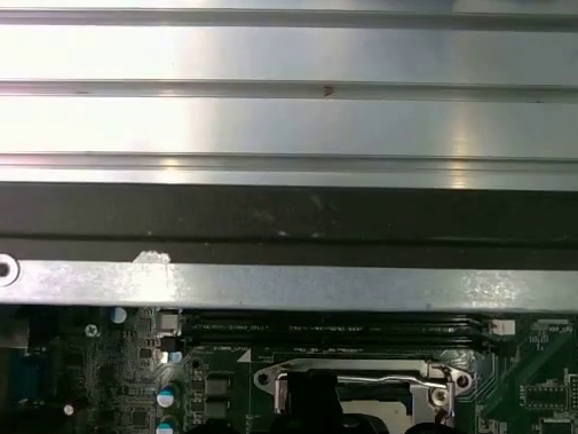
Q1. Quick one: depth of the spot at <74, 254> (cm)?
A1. 6.8

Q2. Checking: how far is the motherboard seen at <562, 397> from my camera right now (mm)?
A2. 214

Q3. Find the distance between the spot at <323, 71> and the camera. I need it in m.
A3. 0.245

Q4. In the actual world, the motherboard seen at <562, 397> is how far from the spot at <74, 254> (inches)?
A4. 9.2

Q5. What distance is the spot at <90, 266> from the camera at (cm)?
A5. 6.8

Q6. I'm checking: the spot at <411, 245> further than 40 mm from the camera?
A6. Yes.

